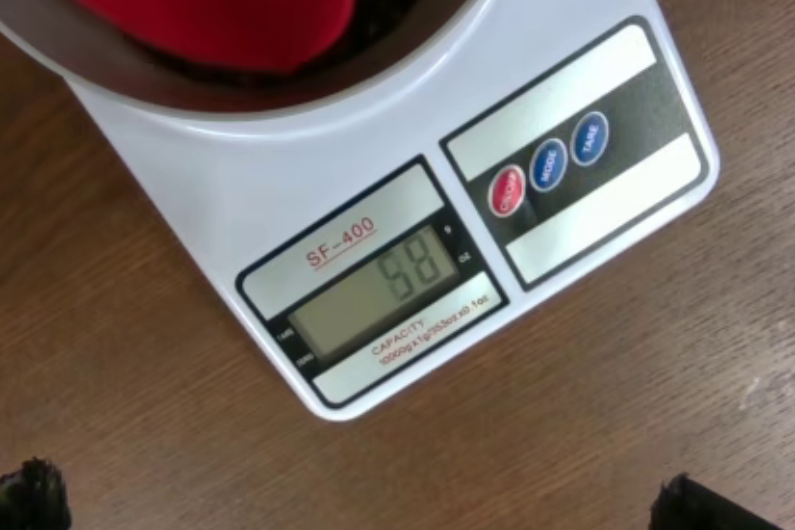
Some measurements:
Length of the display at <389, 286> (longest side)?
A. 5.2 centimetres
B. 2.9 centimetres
A
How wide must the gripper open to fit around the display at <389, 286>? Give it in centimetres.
1.8 centimetres
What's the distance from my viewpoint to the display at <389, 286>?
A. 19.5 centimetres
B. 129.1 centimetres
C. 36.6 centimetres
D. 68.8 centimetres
A
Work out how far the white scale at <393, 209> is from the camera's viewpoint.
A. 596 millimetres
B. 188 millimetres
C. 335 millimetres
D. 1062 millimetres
B
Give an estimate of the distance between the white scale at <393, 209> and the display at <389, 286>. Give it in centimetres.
2.4 centimetres
